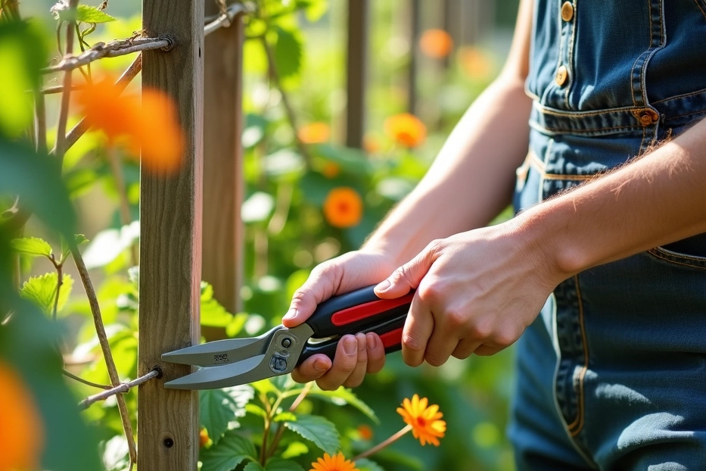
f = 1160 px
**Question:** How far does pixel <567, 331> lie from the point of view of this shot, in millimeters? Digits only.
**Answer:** 852

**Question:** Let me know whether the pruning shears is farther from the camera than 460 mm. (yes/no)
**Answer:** yes

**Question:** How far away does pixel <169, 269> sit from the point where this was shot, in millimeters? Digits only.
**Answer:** 757

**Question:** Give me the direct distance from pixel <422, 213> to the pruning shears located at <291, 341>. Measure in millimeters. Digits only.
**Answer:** 165

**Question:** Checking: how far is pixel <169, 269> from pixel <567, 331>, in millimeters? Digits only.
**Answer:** 295

